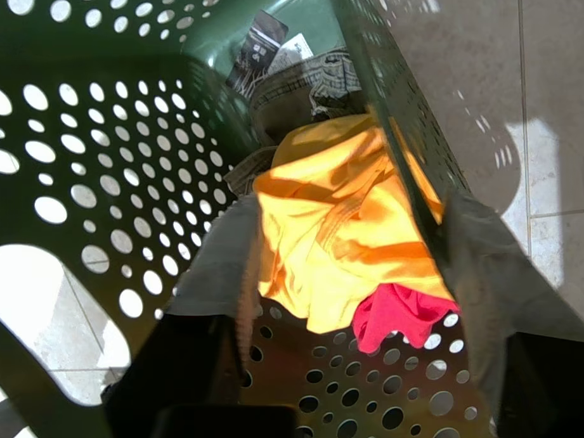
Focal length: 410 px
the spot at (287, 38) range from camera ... 42.4 cm
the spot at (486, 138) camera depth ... 44.7 cm
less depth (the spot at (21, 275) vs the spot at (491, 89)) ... the spot at (491, 89)
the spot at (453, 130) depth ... 45.3 cm
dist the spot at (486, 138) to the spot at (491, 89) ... 5.3 cm
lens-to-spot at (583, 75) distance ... 40.1 cm
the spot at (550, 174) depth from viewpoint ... 43.9 cm
